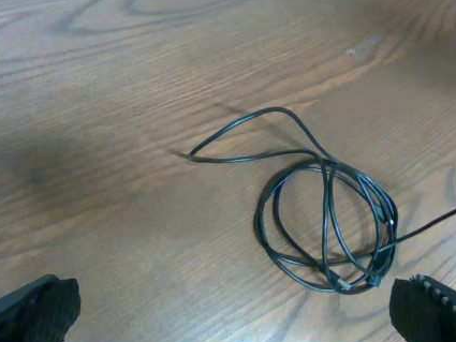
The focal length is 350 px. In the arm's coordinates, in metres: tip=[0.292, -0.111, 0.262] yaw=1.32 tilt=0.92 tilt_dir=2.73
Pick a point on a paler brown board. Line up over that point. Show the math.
Paler brown board: pixel (69, 79)
Spot straight below the gripper: (176, 325)
Gap right in the picture ≈ -0.150 m
Gap up in the picture ≈ 0.266 m
Picture right, in the arm's axes = (cos(yaw), sin(yaw)) = (cos(1.32), sin(1.32)) = (0.248, 0.969)
Picture up, in the arm's axes = (-sin(yaw), cos(yaw)) = (-0.969, 0.248)
Move = gap right × picture right + gap up × picture up = -0.150 × (0.248, 0.969) + 0.266 × (-0.969, 0.248) = (-0.295, -0.079) m
New position = tip + move = (0.292, -0.111) + (-0.295, -0.079) = (-0.003, -0.190) m
Distance to move = √((-0.295)² + (-0.079)²) = 0.305 m
Lined up before moving (within 0.02 m)? 0.305 ≥ 0.02, so no
